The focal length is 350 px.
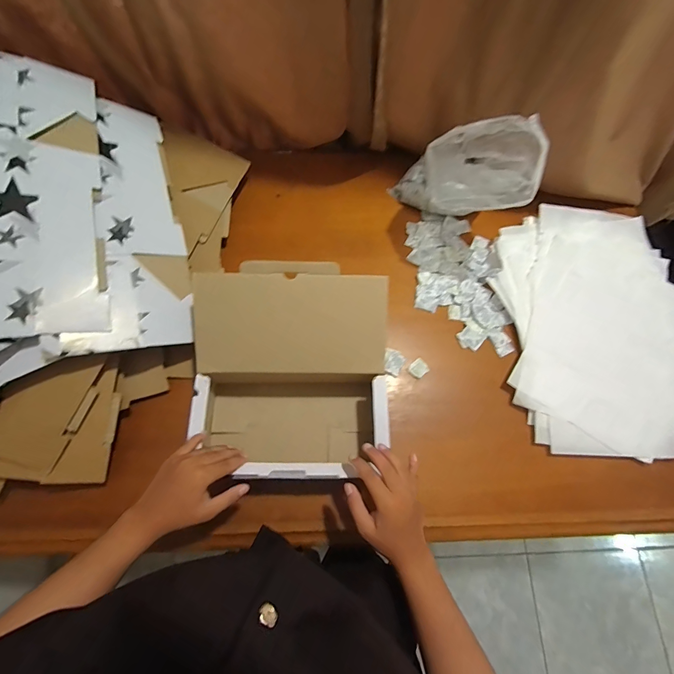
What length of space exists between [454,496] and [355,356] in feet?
0.94

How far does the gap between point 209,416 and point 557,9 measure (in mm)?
763

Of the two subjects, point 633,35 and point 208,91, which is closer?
point 633,35

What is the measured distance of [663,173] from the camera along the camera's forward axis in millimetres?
736

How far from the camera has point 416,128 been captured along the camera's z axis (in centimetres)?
69.2

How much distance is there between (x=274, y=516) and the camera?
0.54 m

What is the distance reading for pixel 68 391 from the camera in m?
0.50

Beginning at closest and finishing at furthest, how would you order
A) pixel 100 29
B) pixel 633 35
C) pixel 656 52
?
pixel 633 35
pixel 656 52
pixel 100 29

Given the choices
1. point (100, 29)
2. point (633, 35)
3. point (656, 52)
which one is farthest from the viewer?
point (100, 29)

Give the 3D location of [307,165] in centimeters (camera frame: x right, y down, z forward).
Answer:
(-6.6, -38.1, 78.1)

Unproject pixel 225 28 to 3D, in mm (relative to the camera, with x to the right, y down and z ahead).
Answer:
(-162, -447, 507)

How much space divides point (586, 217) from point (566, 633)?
1.27 metres

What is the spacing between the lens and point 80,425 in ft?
1.67

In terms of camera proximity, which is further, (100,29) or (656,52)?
(100,29)

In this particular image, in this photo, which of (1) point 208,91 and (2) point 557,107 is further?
(1) point 208,91

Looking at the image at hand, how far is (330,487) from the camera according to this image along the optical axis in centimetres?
56.3

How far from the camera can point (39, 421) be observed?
1.596 feet

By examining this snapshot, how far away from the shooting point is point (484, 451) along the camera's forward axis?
23.29 inches

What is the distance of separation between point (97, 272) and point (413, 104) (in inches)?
24.17

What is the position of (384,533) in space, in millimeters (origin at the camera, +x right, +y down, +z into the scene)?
(55, 228, 406)

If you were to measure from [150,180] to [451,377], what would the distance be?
61.5cm

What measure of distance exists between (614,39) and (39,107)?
2.559 ft

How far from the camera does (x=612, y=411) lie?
58.9 centimetres
